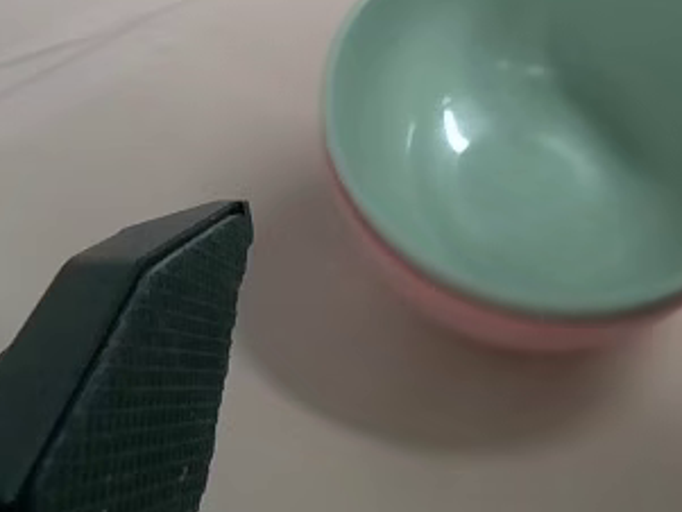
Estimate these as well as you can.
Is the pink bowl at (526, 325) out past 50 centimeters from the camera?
No
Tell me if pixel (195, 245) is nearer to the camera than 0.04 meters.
No
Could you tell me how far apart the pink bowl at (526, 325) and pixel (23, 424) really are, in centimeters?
18.6
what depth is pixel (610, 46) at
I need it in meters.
0.305
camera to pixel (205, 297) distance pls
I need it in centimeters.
9.2
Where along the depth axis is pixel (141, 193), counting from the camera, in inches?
13.9
